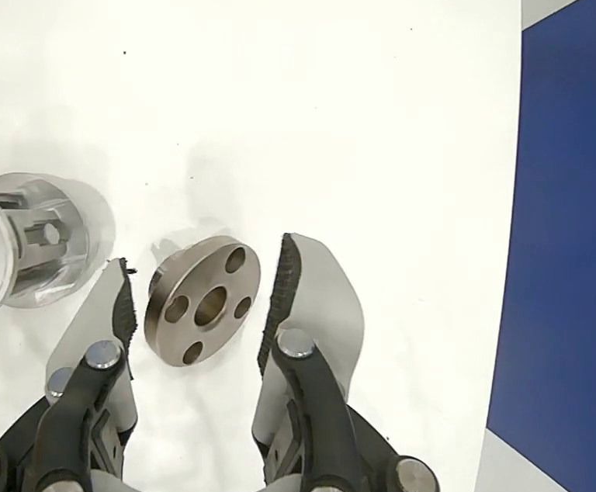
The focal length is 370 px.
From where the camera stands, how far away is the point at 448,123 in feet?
2.43

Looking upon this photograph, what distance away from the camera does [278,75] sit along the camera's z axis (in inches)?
25.71

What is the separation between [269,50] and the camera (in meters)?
0.65

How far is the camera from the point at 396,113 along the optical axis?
71.5 centimetres

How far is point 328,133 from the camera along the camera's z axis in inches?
26.88

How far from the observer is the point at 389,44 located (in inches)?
27.91

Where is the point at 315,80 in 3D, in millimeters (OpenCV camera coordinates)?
(24, -287, 673)

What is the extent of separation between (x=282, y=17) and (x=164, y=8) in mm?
203

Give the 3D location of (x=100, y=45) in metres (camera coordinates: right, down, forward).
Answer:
(-0.331, -0.339, 0.573)

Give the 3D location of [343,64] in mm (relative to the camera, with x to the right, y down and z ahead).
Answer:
(73, -318, 686)

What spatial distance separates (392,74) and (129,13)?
470 mm

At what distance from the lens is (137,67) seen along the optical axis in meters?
0.59

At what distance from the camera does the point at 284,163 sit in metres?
0.67

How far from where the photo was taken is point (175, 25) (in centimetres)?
60.4

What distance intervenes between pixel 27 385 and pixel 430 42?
937mm
